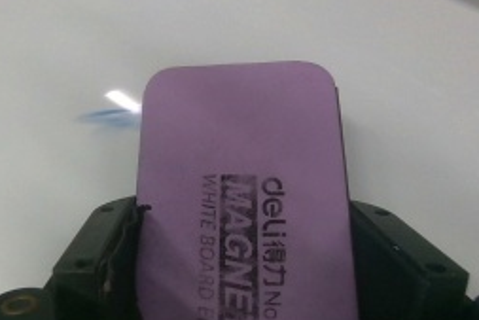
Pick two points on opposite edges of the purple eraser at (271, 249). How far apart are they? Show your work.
True size: about 4.2 cm
Endpoints: (141, 249), (349, 249)
Size in the image = 349 - 141 = 208 px
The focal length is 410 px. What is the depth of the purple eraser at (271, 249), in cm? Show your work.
Depth = focal length * true size / size in the image = 410 * 4.2 / 208 = 8.3 cm
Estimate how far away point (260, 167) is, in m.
0.086
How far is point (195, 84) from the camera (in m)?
0.093
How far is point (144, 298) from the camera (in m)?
0.083
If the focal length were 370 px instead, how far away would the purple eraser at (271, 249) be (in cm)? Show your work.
Depth = focal length * true size / size in the image = 370 * 4.2 / 208 = 7.5 cm
